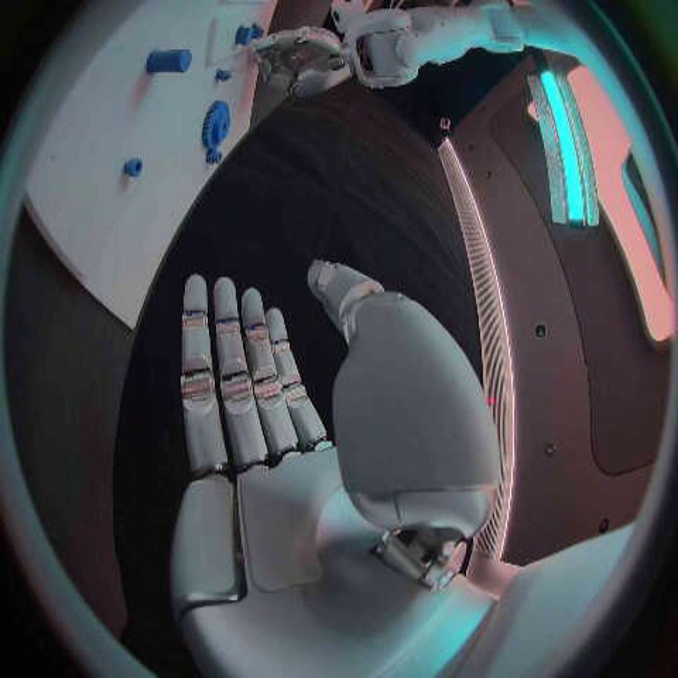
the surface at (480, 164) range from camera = 1.38 m
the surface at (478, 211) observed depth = 1.49 m
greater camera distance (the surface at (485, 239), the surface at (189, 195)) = the surface at (485, 239)
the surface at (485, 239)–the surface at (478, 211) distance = 0.29 m
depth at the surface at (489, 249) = 1.40 m
